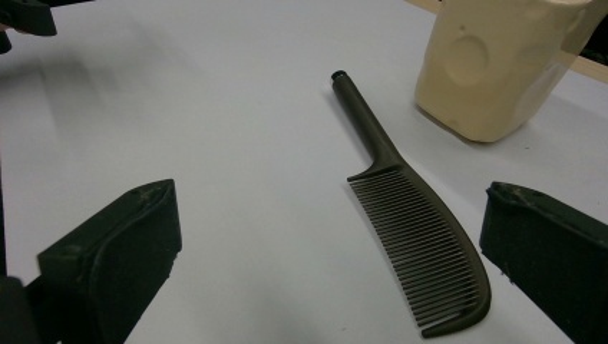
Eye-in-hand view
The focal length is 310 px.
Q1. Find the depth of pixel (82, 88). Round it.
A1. 0.30 metres.

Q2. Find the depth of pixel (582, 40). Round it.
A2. 0.20 metres.

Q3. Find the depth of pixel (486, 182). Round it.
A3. 0.22 metres.

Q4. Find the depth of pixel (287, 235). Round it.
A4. 0.19 metres.

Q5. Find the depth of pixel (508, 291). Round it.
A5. 0.17 metres.

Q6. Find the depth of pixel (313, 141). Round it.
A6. 0.25 metres.

